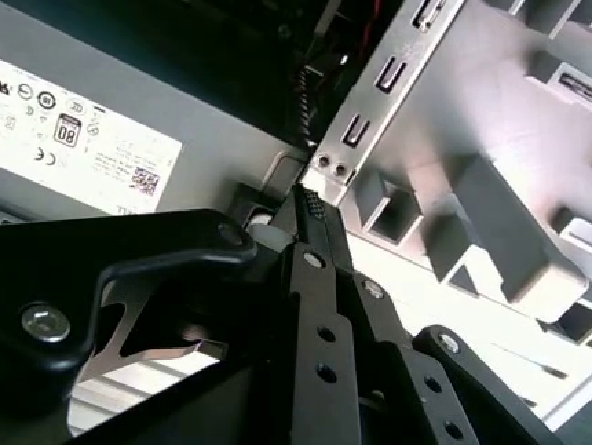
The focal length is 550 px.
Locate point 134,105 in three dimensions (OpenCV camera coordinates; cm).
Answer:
(-6.0, -4.4, 20.3)

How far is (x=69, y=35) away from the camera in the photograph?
19.2cm

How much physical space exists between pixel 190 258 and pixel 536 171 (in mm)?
335

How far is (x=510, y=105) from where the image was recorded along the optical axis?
36.0 cm

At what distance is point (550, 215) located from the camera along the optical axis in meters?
0.397

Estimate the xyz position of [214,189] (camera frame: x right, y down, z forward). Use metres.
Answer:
(-0.033, -0.013, 0.219)

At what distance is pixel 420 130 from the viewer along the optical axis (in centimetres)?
36.8

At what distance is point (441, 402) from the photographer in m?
0.090

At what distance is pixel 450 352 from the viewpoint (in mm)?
115

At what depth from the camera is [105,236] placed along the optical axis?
0.319 feet

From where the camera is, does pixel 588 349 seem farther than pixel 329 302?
Yes

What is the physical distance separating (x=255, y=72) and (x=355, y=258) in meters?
0.188

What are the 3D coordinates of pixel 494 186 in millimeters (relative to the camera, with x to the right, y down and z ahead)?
(121, -22, 341)

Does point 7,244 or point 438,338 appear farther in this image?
point 438,338

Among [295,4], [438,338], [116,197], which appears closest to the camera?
[438,338]

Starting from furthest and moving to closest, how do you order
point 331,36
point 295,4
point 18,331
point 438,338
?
point 295,4 → point 331,36 → point 438,338 → point 18,331

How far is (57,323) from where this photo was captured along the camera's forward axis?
0.074 meters

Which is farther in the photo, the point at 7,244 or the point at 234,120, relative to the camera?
the point at 234,120

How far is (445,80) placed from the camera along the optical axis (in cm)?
35.3

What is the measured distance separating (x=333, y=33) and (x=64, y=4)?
112 mm

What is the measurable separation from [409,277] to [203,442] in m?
0.373
